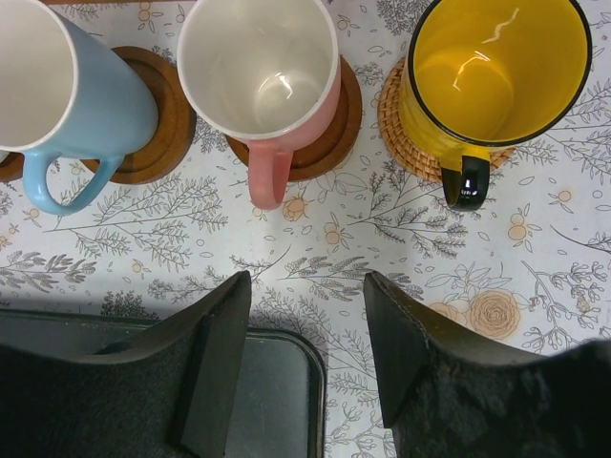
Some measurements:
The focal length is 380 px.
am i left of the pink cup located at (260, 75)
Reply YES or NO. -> NO
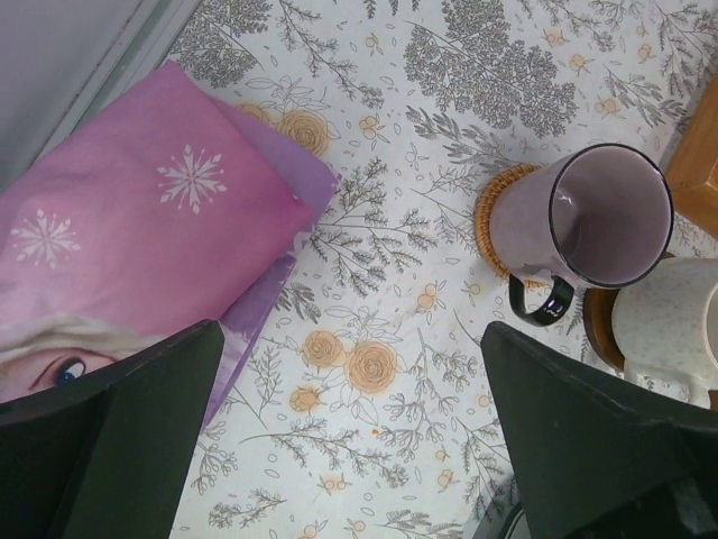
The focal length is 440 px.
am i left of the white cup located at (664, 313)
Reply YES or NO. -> YES
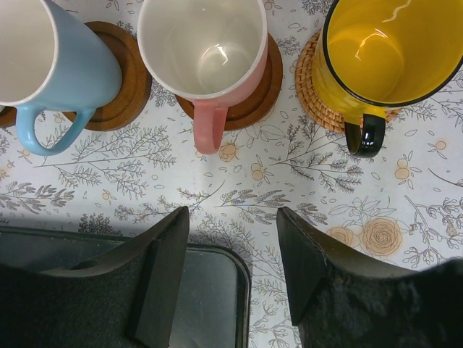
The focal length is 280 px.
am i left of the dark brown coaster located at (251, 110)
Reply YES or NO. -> YES
